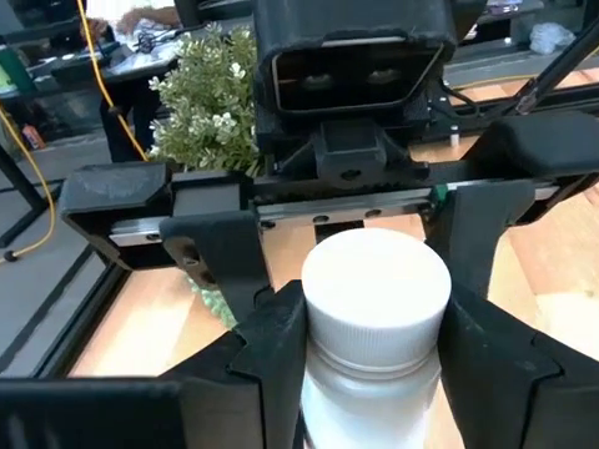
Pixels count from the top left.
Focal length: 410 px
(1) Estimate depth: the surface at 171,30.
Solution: Approx. 85.1 inches
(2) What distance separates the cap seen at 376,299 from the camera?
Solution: Approx. 3.5 inches
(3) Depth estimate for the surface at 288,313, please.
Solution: Approx. 3.3 inches
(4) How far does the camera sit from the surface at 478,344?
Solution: Approx. 2.9 inches
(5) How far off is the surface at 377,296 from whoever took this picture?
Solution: Approx. 3.5 inches
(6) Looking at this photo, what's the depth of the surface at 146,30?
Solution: Approx. 89.4 inches
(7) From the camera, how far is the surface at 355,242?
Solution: Approx. 4.2 inches
